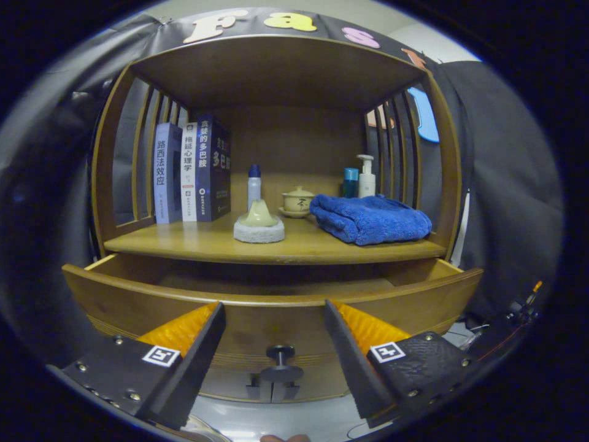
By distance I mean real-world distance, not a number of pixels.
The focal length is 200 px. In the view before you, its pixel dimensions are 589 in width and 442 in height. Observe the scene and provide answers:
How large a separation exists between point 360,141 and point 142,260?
649 millimetres

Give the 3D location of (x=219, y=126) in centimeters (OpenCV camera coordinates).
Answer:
(-17.0, -26.1, 40.3)

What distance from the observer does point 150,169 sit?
1.048 ft

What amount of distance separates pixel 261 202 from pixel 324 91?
384mm

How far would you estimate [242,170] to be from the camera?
1.739ft

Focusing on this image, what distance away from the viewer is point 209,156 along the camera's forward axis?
368 millimetres

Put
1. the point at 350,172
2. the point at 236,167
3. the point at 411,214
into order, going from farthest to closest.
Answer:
the point at 236,167
the point at 350,172
the point at 411,214

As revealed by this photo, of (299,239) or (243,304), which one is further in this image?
(299,239)

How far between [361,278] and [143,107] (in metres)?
0.60

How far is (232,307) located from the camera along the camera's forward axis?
0.14 meters

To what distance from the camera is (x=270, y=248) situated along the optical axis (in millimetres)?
251

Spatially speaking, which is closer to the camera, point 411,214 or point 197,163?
point 411,214

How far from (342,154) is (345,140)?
0.05 meters

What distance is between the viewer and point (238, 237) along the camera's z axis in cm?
27.1

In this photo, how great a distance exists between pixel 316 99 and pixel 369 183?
302 mm

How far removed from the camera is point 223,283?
34.1cm

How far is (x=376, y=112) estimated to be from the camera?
44.5cm

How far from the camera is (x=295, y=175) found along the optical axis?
0.55 m

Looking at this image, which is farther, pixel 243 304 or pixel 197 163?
pixel 197 163

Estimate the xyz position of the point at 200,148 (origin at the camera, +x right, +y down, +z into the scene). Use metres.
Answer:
(-0.191, -0.176, 0.361)

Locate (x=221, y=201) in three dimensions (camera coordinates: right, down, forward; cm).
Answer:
(-17.3, -5.6, 45.6)

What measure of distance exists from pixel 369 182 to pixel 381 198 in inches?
3.42

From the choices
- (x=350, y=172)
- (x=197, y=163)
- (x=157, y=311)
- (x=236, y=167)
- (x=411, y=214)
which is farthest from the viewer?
(x=236, y=167)
